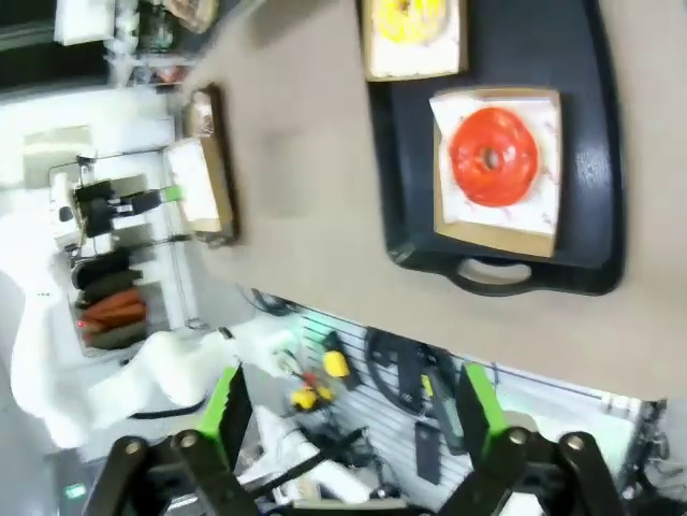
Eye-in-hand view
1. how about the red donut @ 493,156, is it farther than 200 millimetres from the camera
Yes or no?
yes
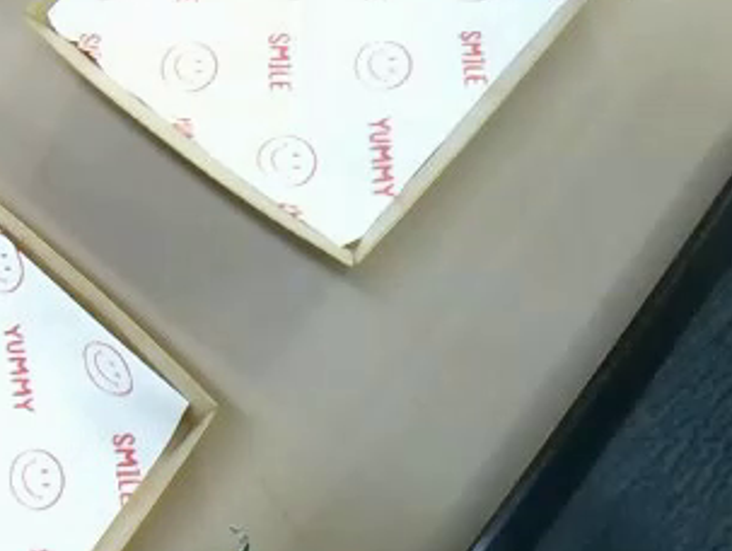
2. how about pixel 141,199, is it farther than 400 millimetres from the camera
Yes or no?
no
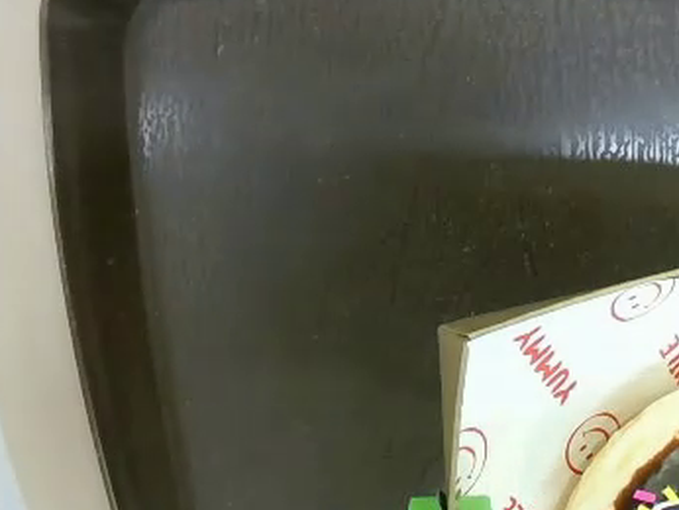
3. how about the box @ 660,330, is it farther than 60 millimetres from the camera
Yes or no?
yes
